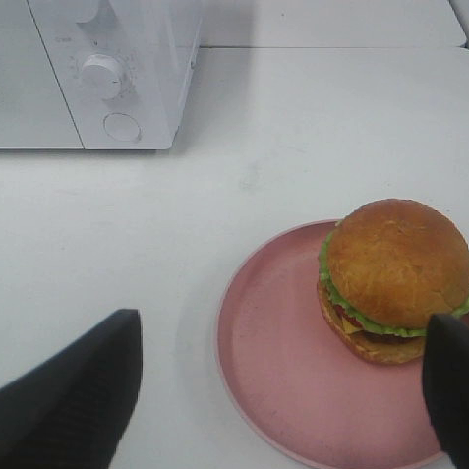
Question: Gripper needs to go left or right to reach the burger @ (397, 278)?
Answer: Should be right.

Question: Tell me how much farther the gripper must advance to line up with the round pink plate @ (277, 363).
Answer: Looks like 210 millimetres.

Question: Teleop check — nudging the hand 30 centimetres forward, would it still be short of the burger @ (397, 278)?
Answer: Nope.

